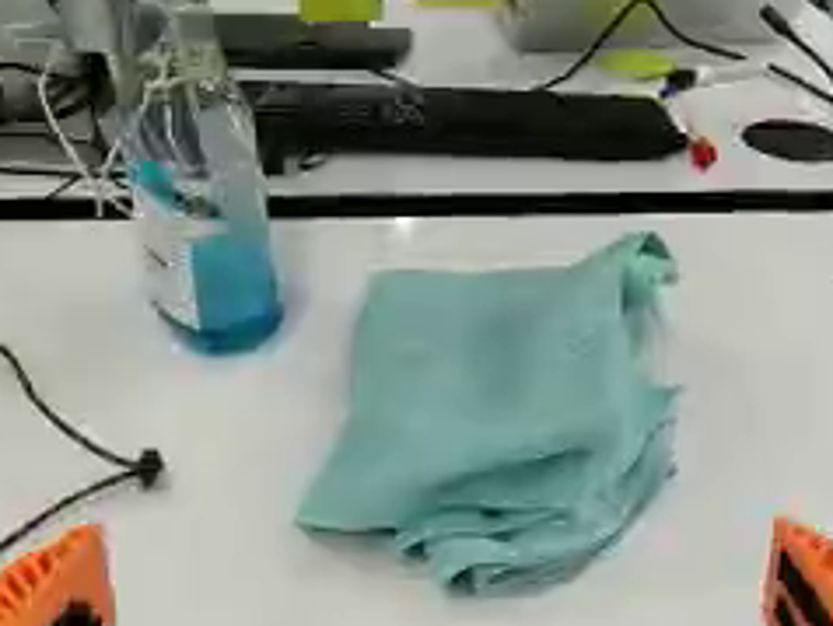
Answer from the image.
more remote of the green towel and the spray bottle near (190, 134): spray bottle
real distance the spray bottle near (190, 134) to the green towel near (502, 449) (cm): 22.6
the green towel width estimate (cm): 15.3
